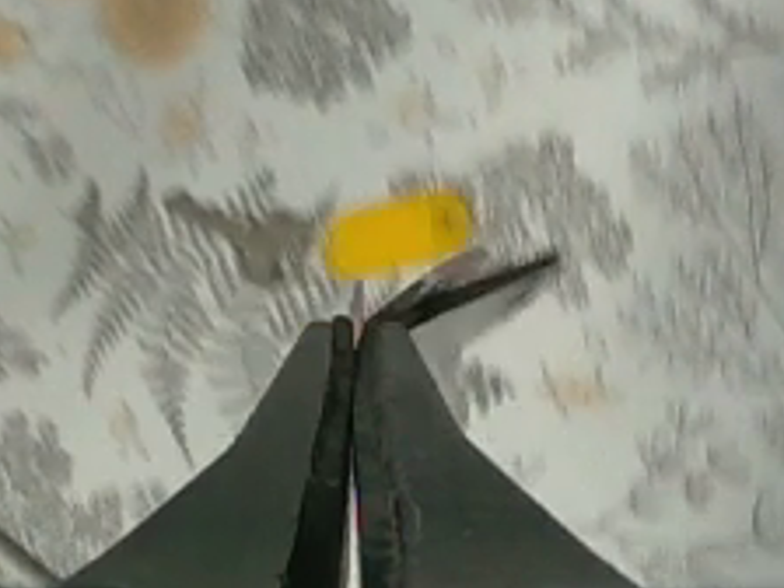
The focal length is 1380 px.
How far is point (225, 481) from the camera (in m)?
0.096
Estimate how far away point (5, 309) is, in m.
0.469
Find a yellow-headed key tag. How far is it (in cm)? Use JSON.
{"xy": [404, 232], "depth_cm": 42.3}
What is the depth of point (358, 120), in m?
0.431
